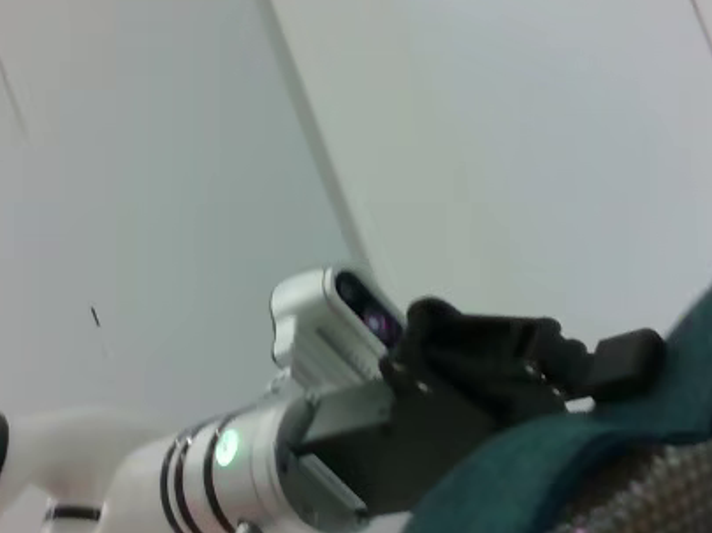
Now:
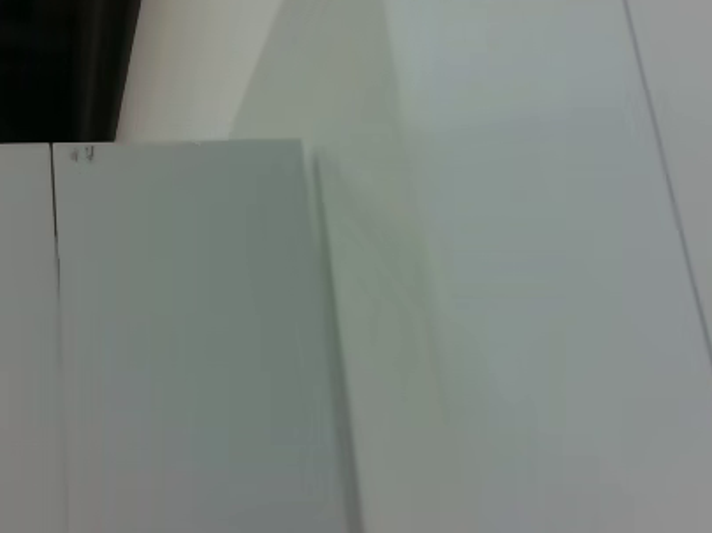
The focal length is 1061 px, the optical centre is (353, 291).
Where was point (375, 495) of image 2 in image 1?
[343, 143]
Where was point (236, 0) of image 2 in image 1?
out of view
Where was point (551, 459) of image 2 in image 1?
[504, 41]
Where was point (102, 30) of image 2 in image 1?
out of view
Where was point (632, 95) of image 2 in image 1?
out of view
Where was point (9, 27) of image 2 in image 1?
out of view
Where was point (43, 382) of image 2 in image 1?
out of view
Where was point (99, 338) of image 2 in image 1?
[38, 57]
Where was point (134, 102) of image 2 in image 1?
out of view
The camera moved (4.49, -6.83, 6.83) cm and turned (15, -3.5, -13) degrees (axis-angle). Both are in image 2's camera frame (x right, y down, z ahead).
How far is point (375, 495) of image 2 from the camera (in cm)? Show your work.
In image 1: (343, 143)
Lens distortion: small
With the camera's turn undone = (343, 143) rotated by (-15, 3.5, 13) degrees = (410, 429)
Shift in y = 429 - 495 = -66 px
Pixels from centre = 429 - 291 = 138 px
Depth = (focal length * move down - pixels from centre * move ahead) / shift = (1061 * (-6.83) - 138 * 6.83) / (-66) = (-7246.63 - 942.54) / (-66) = -8189.17 / (-66) = 124.1 cm
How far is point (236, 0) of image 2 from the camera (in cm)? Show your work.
In image 1: out of view, so can't triangulate
Depth by eye: about 175.8 cm
